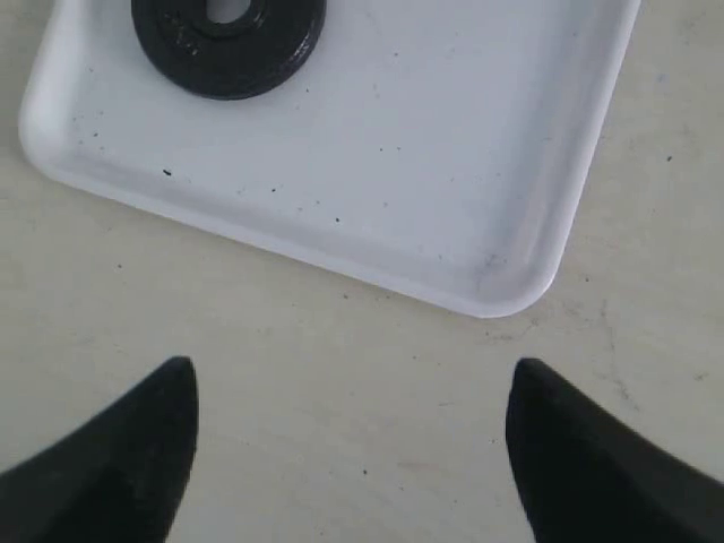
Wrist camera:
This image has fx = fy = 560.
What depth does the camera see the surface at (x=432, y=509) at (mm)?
The surface at (x=432, y=509) sits 250 millimeters from the camera.
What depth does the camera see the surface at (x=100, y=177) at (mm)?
The surface at (x=100, y=177) sits 277 millimeters from the camera.
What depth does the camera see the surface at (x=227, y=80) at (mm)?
The surface at (x=227, y=80) sits 262 millimeters from the camera.
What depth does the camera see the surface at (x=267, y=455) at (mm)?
The surface at (x=267, y=455) sits 259 millimeters from the camera.
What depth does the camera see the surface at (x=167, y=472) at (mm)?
The surface at (x=167, y=472) sits 101 millimeters from the camera.
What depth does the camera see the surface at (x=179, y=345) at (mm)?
The surface at (x=179, y=345) sits 268 millimeters from the camera.
